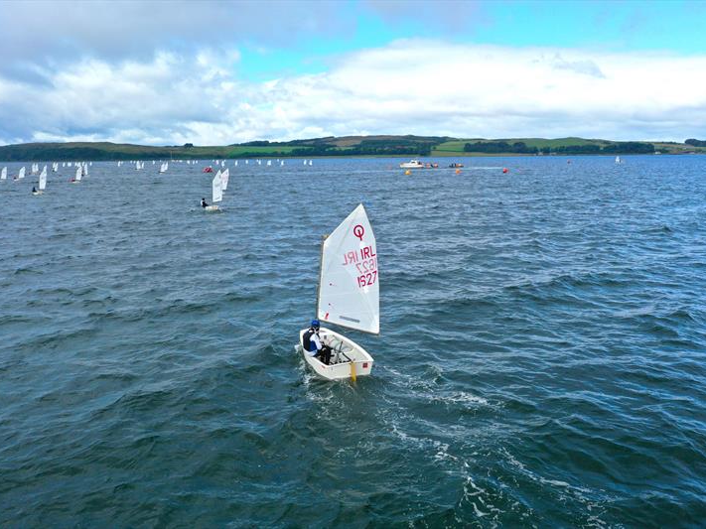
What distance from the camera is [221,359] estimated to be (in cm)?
2688

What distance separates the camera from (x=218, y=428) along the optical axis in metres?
20.8

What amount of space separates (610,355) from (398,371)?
37.6ft

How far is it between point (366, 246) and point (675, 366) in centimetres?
1690

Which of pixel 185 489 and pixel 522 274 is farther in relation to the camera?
pixel 522 274

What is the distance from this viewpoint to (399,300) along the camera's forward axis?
36.9 meters

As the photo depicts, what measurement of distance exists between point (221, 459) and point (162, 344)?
39.8ft

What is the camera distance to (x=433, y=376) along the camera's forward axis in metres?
25.0

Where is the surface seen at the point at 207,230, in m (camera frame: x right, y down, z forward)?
(-18.90, -4.36, 65.13)

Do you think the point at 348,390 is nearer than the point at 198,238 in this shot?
Yes

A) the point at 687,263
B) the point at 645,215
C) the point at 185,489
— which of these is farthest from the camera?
the point at 645,215

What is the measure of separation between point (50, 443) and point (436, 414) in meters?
15.6

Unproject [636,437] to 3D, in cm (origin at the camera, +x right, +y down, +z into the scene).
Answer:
(1108, 675, 1994)

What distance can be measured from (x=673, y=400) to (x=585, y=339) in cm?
663

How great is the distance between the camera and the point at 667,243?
5502 centimetres

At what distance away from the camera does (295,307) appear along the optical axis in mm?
35218

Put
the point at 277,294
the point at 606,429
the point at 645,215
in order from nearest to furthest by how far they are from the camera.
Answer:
1. the point at 606,429
2. the point at 277,294
3. the point at 645,215

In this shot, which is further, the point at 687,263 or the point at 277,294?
the point at 687,263

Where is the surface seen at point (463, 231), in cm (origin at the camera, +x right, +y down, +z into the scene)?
(1391, -413, 6415)

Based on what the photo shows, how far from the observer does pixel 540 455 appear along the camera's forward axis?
18932mm

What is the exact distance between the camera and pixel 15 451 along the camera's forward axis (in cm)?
1928

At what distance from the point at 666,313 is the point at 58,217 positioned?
8153 cm

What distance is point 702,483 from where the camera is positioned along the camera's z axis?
17.5 meters
